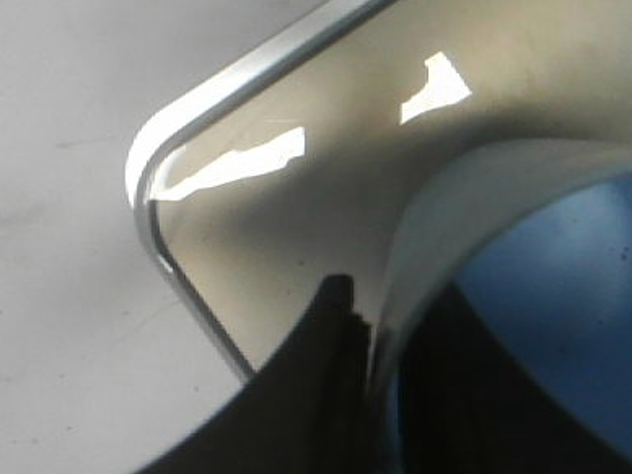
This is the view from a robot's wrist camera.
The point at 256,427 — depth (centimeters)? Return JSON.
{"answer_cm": 8.2}
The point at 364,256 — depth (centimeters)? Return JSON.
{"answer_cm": 17.6}
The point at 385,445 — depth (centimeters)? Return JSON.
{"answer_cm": 10.9}
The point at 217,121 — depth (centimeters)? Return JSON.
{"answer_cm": 17.2}
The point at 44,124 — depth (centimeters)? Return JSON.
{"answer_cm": 21.2}
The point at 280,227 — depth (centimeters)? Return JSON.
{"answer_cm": 17.6}
